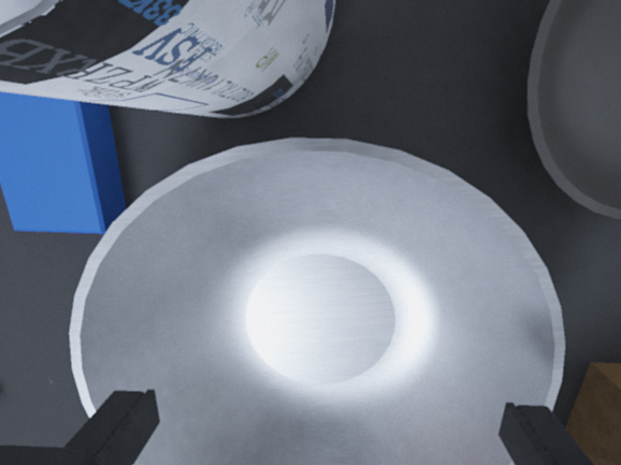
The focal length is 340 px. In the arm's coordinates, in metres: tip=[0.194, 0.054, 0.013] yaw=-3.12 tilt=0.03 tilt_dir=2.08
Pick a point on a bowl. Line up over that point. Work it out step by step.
Bowl: at (318, 332)
Spot straight below the gripper: (330, 315)
Offset right in the image ≈ -0.005 m
Offset up in the image ≈ -0.009 m
Image right, in the arm's axes = (cos(yaw), sin(yaw)) = (cos(-3.12), sin(-3.12)) = (-1.000, -0.022)
Image up, in the arm's axes = (-sin(yaw), cos(yaw)) = (0.022, -1.000)
Move = offset right * image right + offset up * image up = -0.005 * (-1.000, -0.022) + (-0.009) * (0.022, -1.000) = (0.005, 0.009) m
Goal = tip + move = (0.194, 0.054) + (0.005, 0.009) = (0.199, 0.063) m
Length of the move = sqrt(0.005^2 + 0.009^2) = 0.010 m
Already lined up (within 0.02 m)? 0.010 < 0.02, so yes
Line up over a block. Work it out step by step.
Block: at (55, 162)
Spot straight below the gripper: (330, 315)
Offset right in the image ≈ -0.094 m
Offset up in the image ≈ 0.062 m
Image right, in the arm's axes = (cos(yaw), sin(yaw)) = (cos(-3.12), sin(-3.12)) = (-1.000, -0.022)
Image up, in the arm's axes = (-sin(yaw), cos(yaw)) = (0.022, -1.000)
Move = offset right * image right + offset up * image up = -0.094 * (-1.000, -0.022) + 0.062 * (0.022, -1.000) = (0.095, -0.060) m
Goal = tip + move = (0.194, 0.054) + (0.095, -0.060) = (0.289, -0.006) m
Length of the move = sqrt(0.095^2 + (-0.060)^2) = 0.112 m
Already lined up (within 0.02 m)? 0.112 >= 0.02, so no
